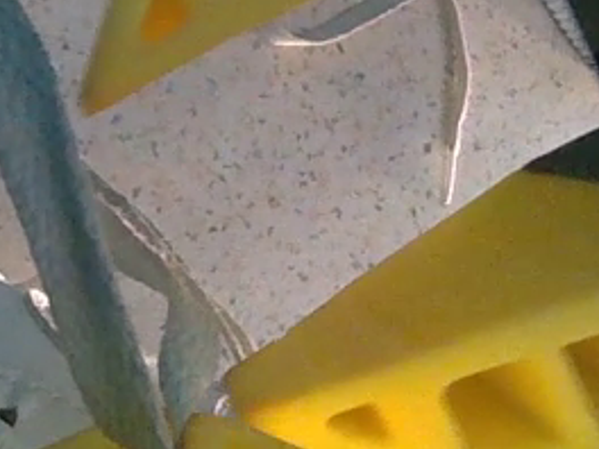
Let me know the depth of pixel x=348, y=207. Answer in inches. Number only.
11.3

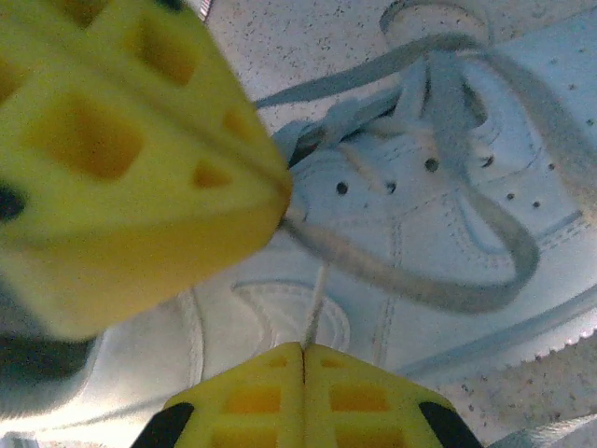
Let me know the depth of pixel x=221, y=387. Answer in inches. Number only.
2.7

